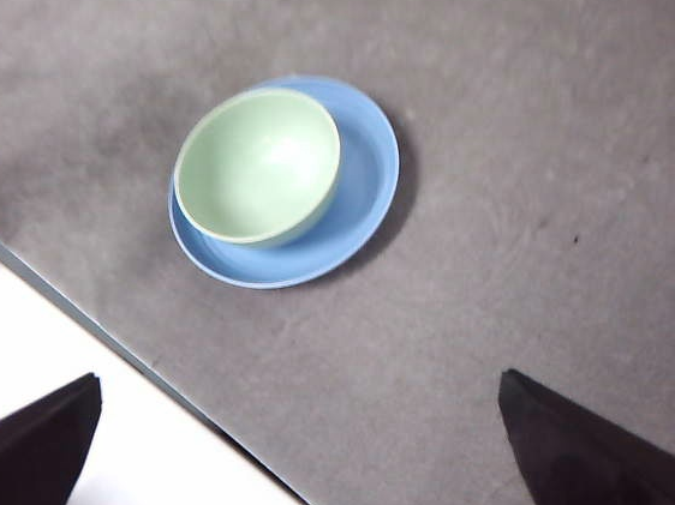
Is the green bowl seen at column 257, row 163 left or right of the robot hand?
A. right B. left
B. left

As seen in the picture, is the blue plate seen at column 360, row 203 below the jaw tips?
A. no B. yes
A. no

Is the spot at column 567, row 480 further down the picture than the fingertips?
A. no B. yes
B. yes

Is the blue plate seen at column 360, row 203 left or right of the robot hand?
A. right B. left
A. right

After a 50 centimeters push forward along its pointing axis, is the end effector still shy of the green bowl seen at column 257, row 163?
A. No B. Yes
A. No

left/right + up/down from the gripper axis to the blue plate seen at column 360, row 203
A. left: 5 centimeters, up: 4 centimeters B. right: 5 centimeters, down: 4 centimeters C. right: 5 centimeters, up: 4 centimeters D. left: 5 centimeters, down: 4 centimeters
B. right: 5 centimeters, down: 4 centimeters

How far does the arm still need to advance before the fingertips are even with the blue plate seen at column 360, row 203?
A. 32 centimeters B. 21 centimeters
A. 32 centimeters

